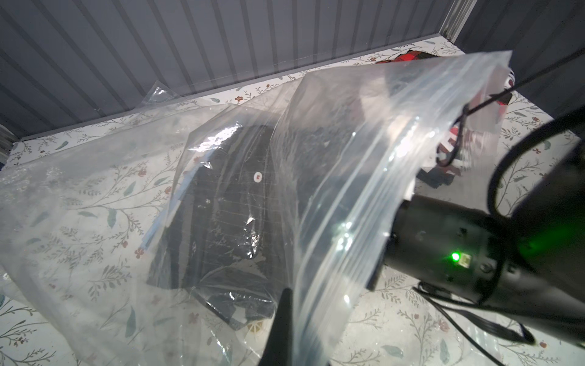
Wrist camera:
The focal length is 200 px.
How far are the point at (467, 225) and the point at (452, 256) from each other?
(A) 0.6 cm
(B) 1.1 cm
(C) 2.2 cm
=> C
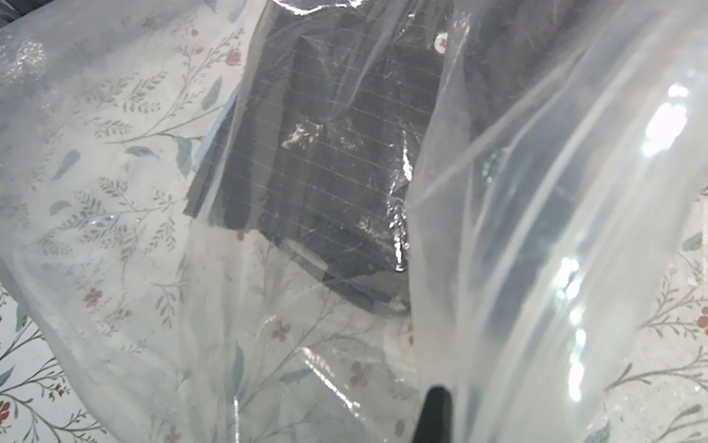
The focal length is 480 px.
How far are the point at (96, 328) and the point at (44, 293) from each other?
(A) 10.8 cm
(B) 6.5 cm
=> B
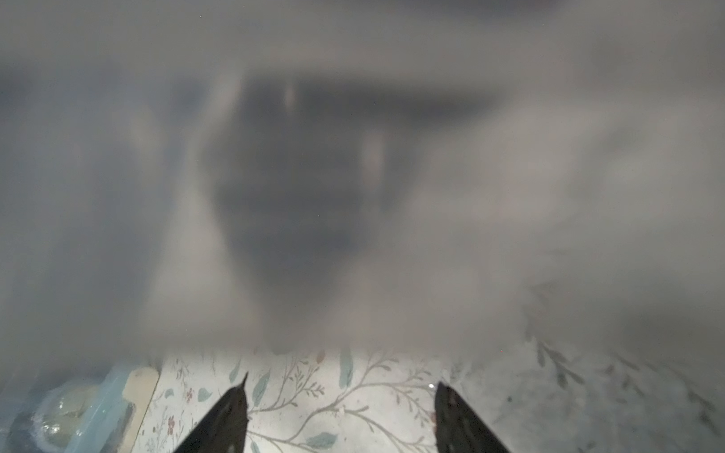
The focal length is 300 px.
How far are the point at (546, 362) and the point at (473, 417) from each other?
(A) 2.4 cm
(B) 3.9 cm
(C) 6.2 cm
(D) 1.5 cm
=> C
